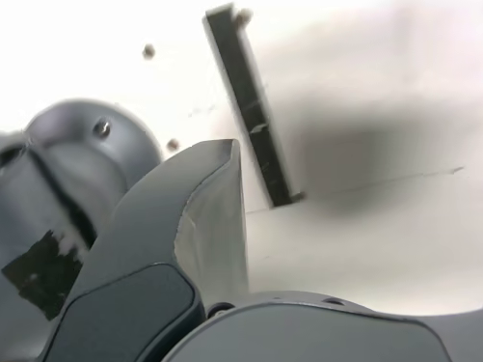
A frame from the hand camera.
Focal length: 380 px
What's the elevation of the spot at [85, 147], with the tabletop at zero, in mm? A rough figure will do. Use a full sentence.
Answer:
Measured up from the tabletop, the spot at [85, 147] is at 26 millimetres.
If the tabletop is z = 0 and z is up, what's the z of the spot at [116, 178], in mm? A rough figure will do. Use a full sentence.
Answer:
Measured up from the tabletop, the spot at [116, 178] is at 30 millimetres.
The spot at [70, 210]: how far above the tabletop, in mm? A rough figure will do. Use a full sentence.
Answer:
The spot at [70, 210] is 84 millimetres above the tabletop.
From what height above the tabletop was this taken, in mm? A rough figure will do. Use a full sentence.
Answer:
The camera is 242 millimetres above the tabletop.
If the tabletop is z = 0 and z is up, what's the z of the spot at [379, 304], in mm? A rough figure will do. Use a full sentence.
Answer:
Relative to the tabletop, the height of the spot at [379, 304] is 0 millimetres.
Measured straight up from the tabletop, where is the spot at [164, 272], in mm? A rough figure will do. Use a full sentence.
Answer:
Measured up from the tabletop, the spot at [164, 272] is at 191 millimetres.
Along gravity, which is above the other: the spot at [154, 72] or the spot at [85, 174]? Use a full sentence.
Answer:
The one that's higher is the spot at [85, 174].
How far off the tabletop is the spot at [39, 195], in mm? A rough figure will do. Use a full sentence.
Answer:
Measured up from the tabletop, the spot at [39, 195] is at 92 millimetres.
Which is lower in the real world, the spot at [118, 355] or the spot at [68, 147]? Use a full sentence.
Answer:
Of the spot at [118, 355] and the spot at [68, 147], the spot at [68, 147] is lower.
